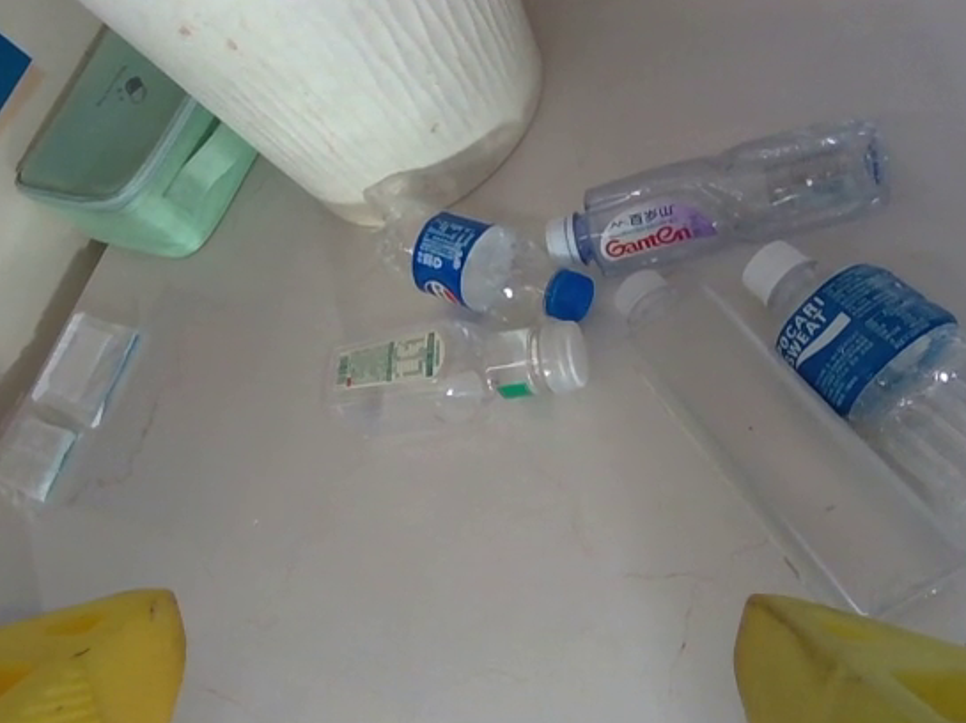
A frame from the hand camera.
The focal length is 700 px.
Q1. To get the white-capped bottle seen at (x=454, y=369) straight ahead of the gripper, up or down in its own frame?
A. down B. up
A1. A. down

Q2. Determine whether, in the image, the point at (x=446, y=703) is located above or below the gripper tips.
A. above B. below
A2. B. below

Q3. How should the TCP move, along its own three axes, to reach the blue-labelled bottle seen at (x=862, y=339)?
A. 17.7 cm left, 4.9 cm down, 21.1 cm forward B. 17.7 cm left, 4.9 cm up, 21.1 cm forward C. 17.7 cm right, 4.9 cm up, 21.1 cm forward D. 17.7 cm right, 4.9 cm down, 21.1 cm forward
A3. D. 17.7 cm right, 4.9 cm down, 21.1 cm forward

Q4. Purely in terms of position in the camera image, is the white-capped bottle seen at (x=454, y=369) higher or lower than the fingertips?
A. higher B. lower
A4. A. higher

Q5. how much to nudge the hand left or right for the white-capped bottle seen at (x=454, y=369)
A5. 0.2 cm left.

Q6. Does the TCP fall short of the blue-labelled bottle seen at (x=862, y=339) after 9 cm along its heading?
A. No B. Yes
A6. B. Yes

